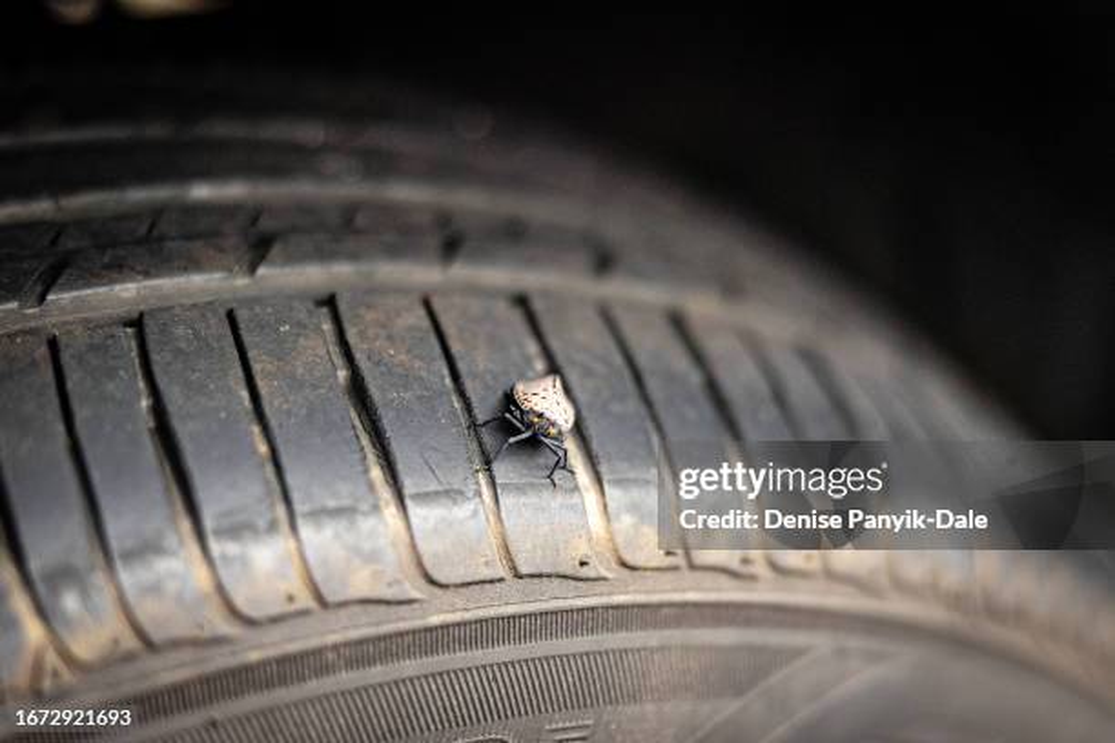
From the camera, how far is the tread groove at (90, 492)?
12 inches from the camera.
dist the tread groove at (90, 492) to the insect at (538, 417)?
It comes to 3 inches.
